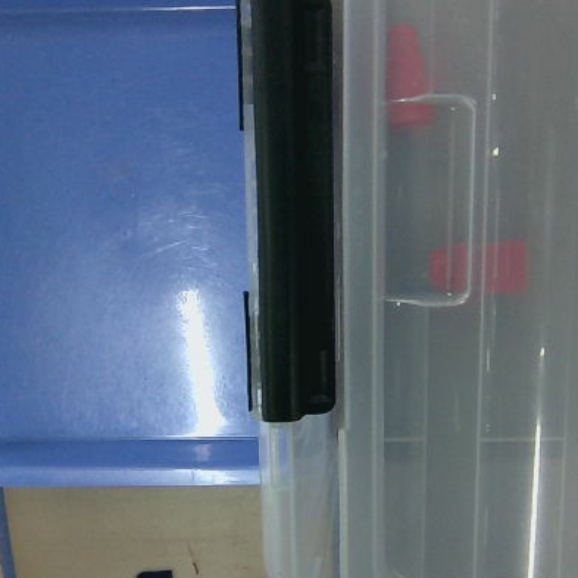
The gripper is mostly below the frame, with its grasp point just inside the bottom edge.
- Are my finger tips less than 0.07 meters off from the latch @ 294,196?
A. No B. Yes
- A
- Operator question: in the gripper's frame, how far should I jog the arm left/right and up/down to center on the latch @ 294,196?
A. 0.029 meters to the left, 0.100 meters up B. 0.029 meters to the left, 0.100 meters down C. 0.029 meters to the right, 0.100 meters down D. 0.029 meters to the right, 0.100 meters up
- A
